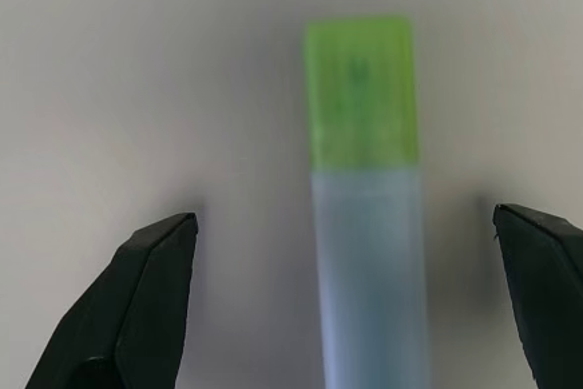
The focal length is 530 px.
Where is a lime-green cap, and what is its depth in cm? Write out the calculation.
Position in the image: (364, 127)
Edges: (355, 19), (366, 167)
Size in the image = sqrt((366 - 355)**2 + (167 - 19)**2) = 148 px
Physical size ~ 3.6 cm
Depth = focal length * physical size / size in the image = 530 * 3.6 / 148 = 12.9 cm
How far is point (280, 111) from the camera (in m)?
0.140
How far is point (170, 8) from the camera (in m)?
0.140
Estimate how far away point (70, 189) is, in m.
0.143
